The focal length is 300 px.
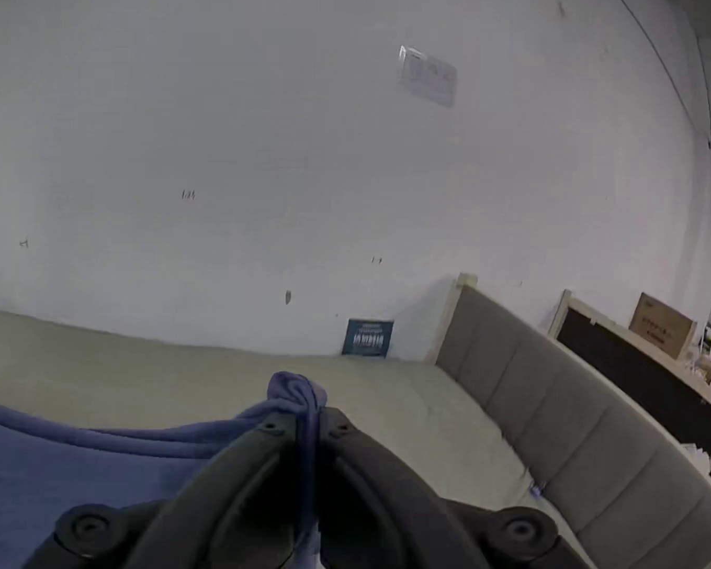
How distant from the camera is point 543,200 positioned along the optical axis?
111.4cm

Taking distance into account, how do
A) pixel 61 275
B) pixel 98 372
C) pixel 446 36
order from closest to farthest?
pixel 98 372 < pixel 61 275 < pixel 446 36

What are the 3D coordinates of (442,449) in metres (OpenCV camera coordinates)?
(0.226, 0.402, 0.649)

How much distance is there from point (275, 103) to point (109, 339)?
0.89 metres

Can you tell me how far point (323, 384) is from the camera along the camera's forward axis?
834mm

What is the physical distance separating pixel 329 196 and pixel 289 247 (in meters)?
0.20

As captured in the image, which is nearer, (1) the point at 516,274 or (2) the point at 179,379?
(2) the point at 179,379

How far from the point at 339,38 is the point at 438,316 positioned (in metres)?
1.02

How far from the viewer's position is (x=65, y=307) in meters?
0.68

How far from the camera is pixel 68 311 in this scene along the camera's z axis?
0.69m

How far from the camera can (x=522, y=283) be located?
123.4cm

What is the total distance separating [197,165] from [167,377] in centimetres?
59.7

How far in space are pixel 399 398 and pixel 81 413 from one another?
0.84m

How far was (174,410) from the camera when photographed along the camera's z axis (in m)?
0.57

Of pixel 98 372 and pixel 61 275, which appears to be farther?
pixel 61 275

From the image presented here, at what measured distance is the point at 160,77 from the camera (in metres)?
0.57

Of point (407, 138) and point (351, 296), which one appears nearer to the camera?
point (407, 138)

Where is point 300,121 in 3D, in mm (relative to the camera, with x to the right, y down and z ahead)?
(-144, -465, 753)

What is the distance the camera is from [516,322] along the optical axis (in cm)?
77.2

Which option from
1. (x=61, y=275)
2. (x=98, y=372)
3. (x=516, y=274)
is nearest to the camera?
(x=98, y=372)

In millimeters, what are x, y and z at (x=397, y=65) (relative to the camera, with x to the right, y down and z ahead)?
(157, -680, 769)

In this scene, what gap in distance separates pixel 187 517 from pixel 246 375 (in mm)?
819

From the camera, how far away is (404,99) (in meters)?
0.82
